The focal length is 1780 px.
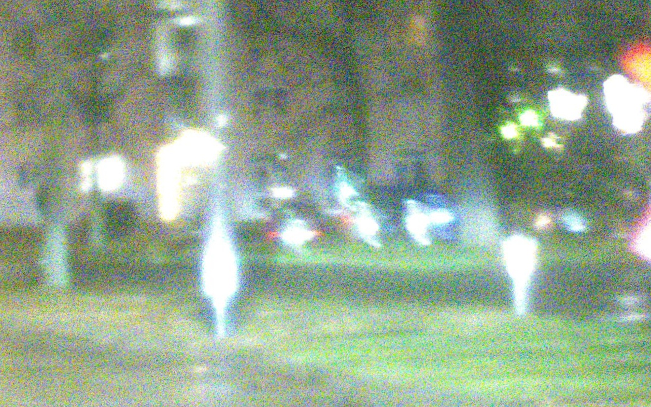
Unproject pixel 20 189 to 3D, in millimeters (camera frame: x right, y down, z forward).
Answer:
(-12685, -579, 74065)

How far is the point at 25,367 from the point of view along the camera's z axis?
15.8 meters

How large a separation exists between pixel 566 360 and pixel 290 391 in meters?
3.19

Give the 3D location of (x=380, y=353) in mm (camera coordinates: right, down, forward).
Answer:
(501, 1354, 16100)

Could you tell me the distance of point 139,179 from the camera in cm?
7377

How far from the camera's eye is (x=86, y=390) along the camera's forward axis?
44.8ft

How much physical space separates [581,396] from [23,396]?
13.6ft

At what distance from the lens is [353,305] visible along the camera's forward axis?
21.7 m

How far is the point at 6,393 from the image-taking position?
1358cm

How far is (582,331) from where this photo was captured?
18.2 meters

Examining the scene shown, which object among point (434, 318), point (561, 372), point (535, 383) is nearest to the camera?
point (535, 383)

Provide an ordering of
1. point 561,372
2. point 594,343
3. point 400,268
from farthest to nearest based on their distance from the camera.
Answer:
point 400,268 → point 594,343 → point 561,372

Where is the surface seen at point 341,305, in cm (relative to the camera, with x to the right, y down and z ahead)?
(20, 123, 2166)

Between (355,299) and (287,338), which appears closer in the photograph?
(287,338)

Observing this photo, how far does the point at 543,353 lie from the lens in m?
16.4

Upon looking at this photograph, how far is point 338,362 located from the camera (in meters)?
15.4

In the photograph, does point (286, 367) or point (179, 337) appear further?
point (179, 337)

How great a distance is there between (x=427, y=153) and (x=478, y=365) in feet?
192

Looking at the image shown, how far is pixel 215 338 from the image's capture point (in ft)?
58.2

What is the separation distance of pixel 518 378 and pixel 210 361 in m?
3.34

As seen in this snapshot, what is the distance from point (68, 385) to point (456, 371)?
3.09 meters

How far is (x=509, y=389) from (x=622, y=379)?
1207mm

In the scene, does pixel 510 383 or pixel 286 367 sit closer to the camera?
pixel 510 383
